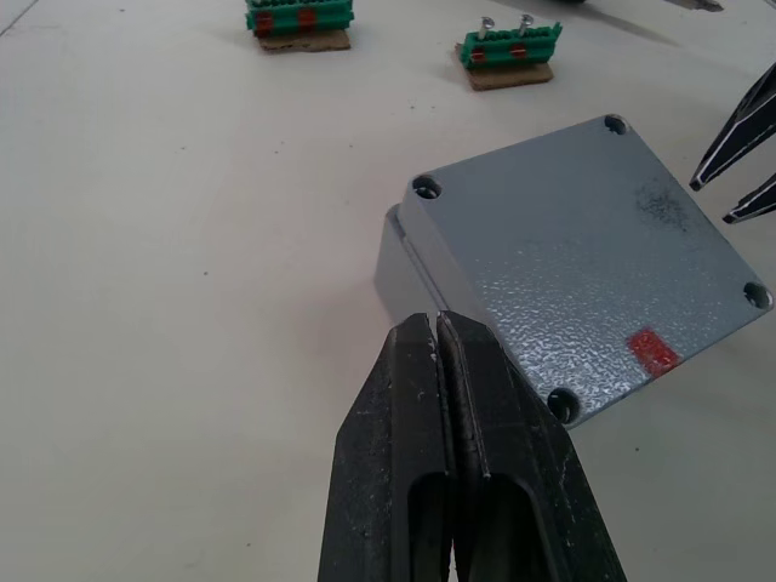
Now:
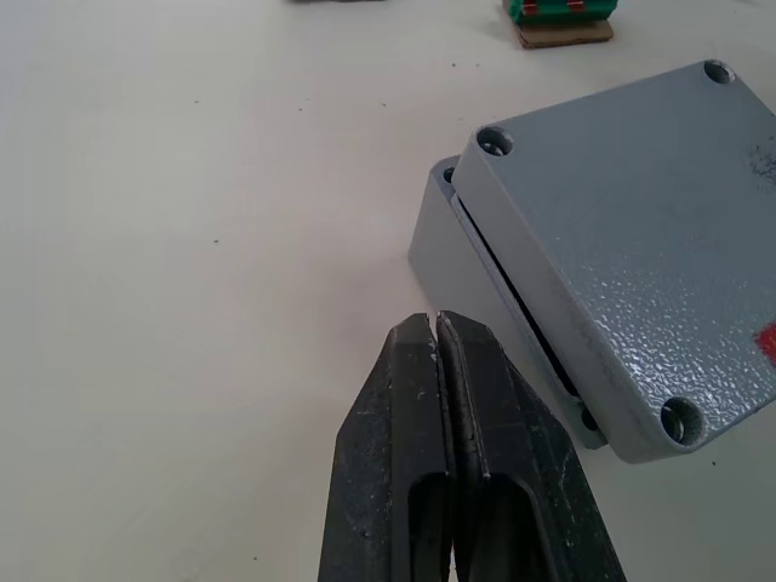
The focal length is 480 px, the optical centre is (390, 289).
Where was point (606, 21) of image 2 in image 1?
[546, 64]
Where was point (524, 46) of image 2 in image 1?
[474, 89]
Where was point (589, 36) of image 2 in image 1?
[531, 78]
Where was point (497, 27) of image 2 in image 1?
[451, 71]
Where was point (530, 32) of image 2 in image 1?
[479, 76]
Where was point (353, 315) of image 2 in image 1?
[325, 334]
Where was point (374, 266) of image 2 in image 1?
[342, 290]
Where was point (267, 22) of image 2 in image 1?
[244, 71]
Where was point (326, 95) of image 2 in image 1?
[299, 138]
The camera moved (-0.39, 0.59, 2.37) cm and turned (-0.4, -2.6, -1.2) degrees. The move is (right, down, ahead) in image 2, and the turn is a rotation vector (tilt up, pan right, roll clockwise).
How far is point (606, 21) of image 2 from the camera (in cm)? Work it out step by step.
Match in image 1: (546, 64)
Lens distortion: small
With the camera's turn undone = (546, 64) rotated by (0.4, 2.6, 1.2) degrees = (576, 60)
Shift in y = 60 - 21 = 39 px
Pixels from centre = 60 - 289 = -229 px
Depth = (focal length * move down - pixels from centre * move ahead) / shift = (480 * 0.59 - (-229) * 2.37) / 39 = (283.2 - (-542.73)) / 39 = 825.93 / 39 = 21.2 cm
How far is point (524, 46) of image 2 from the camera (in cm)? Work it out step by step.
Match in image 1: (474, 89)
Lens distortion: small
With the camera's turn undone = (474, 89) rotated by (0.4, 2.6, 1.2) degrees = (501, 85)
Shift in y = 85 - 46 = 39 px
Pixels from centre = 85 - 289 = -204 px
Depth = (focal length * move down - pixels from centre * move ahead) / shift = (480 * 0.59 - (-204) * 2.37) / 39 = (283.2 - (-483.48)) / 39 = 766.68 / 39 = 19.7 cm
